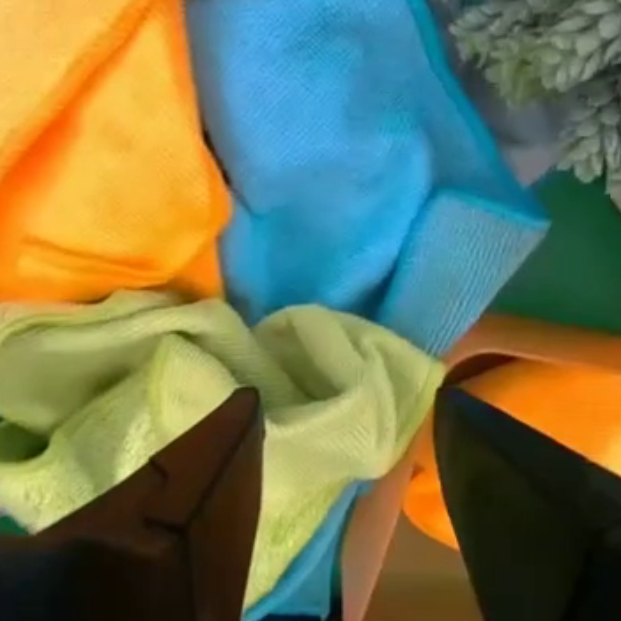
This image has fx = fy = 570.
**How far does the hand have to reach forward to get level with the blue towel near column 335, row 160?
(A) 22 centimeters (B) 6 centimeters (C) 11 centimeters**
(C) 11 centimeters

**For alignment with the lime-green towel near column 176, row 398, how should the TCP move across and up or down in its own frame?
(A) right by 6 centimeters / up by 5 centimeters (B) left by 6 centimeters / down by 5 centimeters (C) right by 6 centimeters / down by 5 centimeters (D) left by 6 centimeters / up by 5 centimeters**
(B) left by 6 centimeters / down by 5 centimeters

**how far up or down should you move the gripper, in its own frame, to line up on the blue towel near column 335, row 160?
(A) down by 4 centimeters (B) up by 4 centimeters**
(B) up by 4 centimeters

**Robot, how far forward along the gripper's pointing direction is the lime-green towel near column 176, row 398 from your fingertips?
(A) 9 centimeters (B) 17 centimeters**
(A) 9 centimeters

